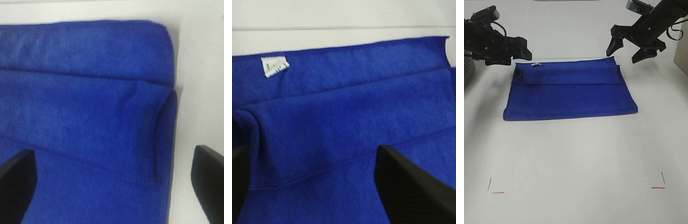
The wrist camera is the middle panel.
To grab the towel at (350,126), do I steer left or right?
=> Right.
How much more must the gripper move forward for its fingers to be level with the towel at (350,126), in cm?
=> Around 11.7 centimeters.
